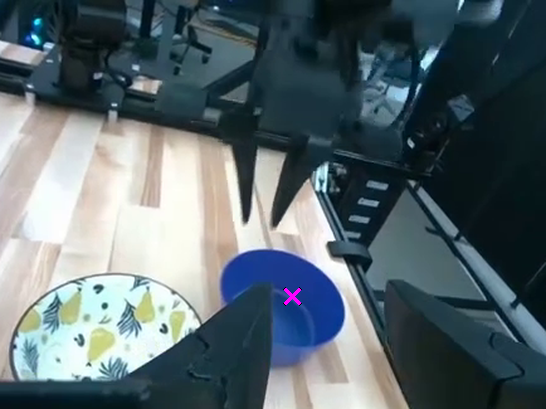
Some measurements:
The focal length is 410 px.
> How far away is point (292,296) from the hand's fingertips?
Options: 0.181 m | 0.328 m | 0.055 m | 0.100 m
0.328 m
